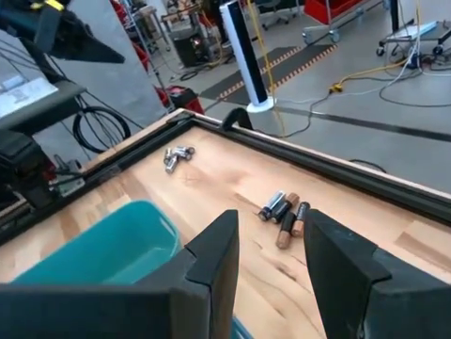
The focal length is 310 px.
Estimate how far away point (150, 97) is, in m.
2.261
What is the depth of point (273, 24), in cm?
504.8
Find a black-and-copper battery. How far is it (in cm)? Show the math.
Pixel: (278, 197)
Endpoints: (260, 219), (283, 192)
Span in the image = sqrt((283 - 260)^2 + (219 - 192)^2) = 35 px
Real span: about 5.0 cm
Distance from the camera = focal length * real span / span in the image = 310 * 5.0 / 35 = 44.3 cm
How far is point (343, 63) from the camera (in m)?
3.000
